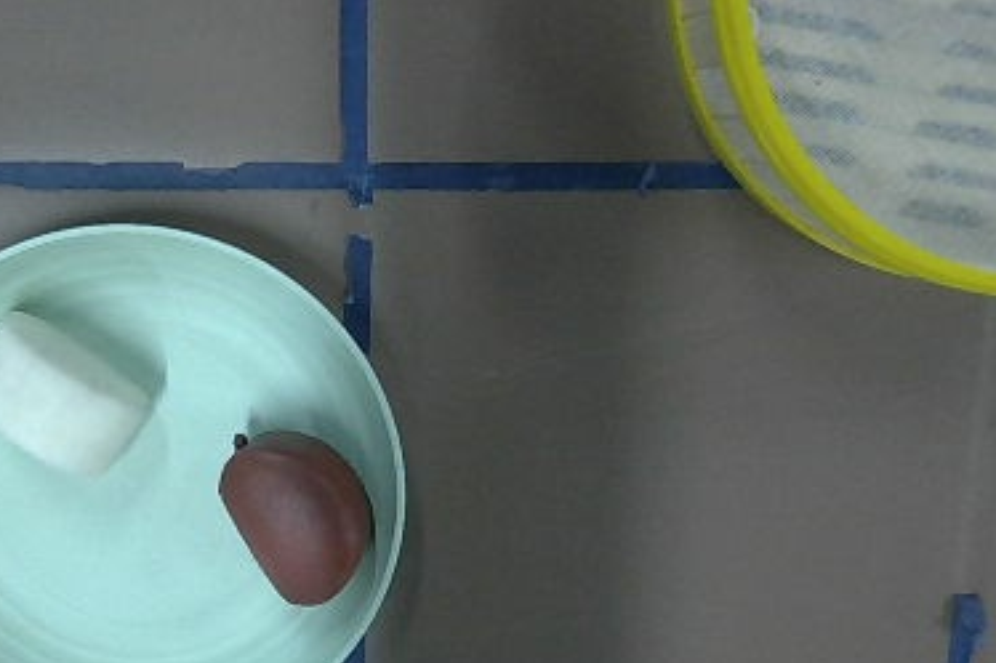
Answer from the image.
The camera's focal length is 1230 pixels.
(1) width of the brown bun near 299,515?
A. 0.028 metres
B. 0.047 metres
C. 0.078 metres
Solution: B
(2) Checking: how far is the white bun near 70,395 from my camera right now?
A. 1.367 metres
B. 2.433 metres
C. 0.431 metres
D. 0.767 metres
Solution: C
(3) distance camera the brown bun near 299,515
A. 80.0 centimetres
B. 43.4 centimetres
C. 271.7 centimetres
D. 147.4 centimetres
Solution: B
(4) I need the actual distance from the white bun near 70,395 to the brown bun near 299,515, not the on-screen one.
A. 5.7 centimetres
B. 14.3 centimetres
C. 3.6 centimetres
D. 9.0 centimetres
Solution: D
